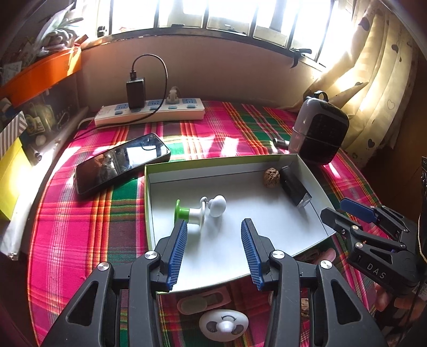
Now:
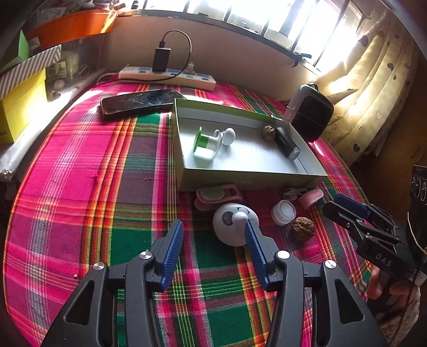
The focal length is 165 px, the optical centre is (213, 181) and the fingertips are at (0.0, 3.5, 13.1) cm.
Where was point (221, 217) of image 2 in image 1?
[206, 326]
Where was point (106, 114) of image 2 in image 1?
[80, 194]
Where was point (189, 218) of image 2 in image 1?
[176, 320]
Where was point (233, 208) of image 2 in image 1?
[218, 317]
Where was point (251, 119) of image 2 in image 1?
[248, 163]
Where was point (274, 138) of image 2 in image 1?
[279, 182]
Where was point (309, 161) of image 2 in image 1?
[322, 203]
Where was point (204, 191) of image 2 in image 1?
[185, 304]
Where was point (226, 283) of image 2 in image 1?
out of view
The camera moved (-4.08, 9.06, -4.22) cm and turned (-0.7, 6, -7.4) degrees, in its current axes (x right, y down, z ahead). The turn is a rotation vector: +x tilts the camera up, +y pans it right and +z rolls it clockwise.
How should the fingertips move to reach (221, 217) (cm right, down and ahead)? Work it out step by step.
Match in image 1: (206, 326)
Lens distortion: too large to triangulate
Depth by eye ≈ 14.2 cm
Right of the camera ≈ 0.8 cm
Down from the camera ≈ 3.2 cm
Offset = (right, down, depth) - fingertips = (0.8, 3.2, 14.2) - (0.0, 3.5, 13.1) = (0.8, -0.3, 1.1) cm
If I closed now, would that point be between the fingertips? maybe
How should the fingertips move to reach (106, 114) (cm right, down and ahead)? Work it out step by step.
Match in image 1: (80, 194)
Lens distortion: too large to triangulate
Depth by eye ≈ 19.5 cm
Right of the camera ≈ -16.0 cm
Down from the camera ≈ -10.0 cm
Offset = (right, down, depth) - fingertips = (-16.0, -10.0, 19.5) - (0.0, 3.5, 13.1) = (-16.0, -13.5, 6.4) cm
If I closed now, would that point be between the fingertips? no
